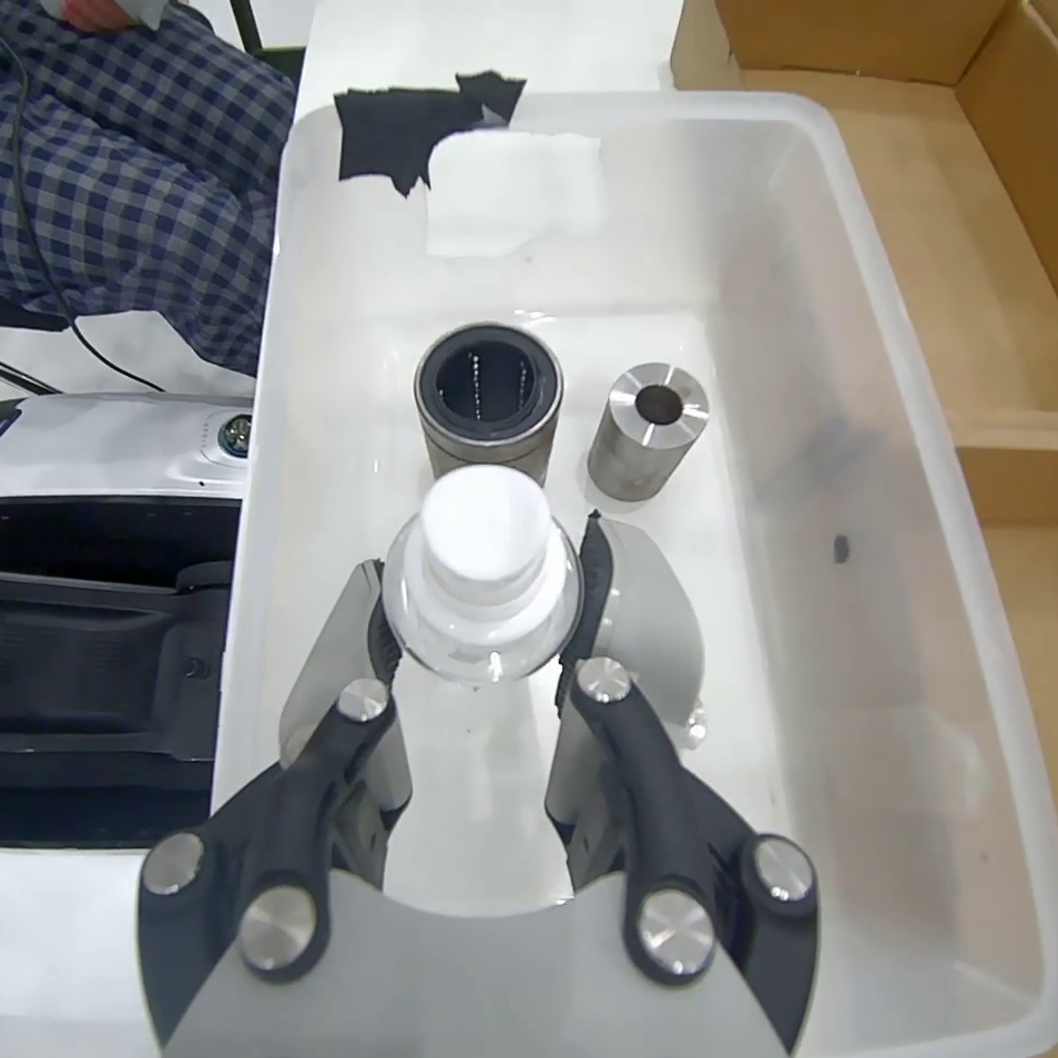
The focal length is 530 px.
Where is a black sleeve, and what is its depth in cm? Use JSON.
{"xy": [488, 400], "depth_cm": 21.2}
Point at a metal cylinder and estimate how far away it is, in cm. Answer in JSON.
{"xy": [648, 434], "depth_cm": 19.7}
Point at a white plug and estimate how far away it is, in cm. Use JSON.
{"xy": [486, 545], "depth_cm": 8.6}
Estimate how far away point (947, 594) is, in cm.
13.5
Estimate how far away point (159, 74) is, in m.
0.421
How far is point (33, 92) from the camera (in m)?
0.401
